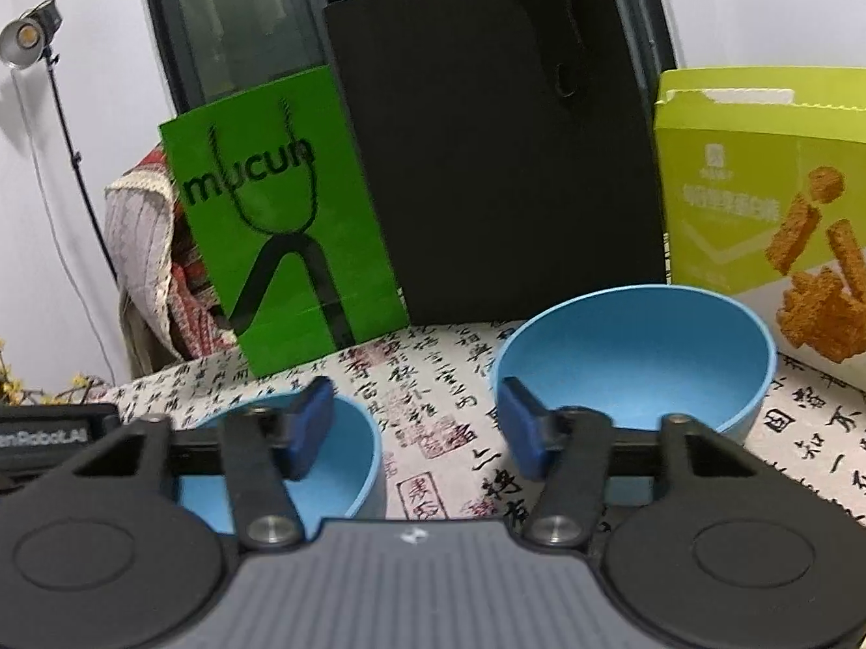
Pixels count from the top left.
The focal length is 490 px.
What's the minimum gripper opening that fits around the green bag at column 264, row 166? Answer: 176 mm
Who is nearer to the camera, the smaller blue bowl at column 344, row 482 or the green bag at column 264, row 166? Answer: the smaller blue bowl
